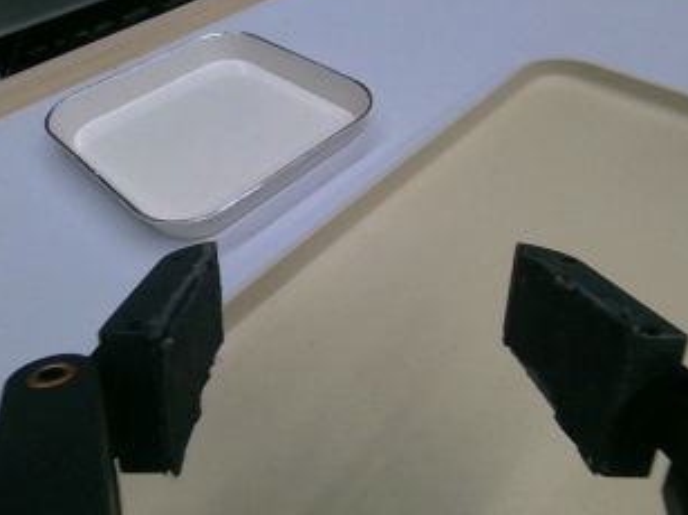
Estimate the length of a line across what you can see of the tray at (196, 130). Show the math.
Physical span ≈ 14.7 cm
Edge pixels: (108, 187), (301, 56)
Span in pixels = √((301 − 108)² + (187 − 56)²) = 233 px
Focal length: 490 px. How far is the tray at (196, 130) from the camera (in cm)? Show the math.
Distance from the camera = focal length × physical span / span in pixels = 490 × 14.7 / 233 = 30.9 cm
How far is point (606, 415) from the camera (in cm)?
7.0
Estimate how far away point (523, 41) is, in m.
0.353
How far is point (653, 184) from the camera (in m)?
0.250
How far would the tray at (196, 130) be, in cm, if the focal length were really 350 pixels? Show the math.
Distance from the camera = focal length × physical span / span in pixels = 350 × 14.7 / 233 = 22.1 cm
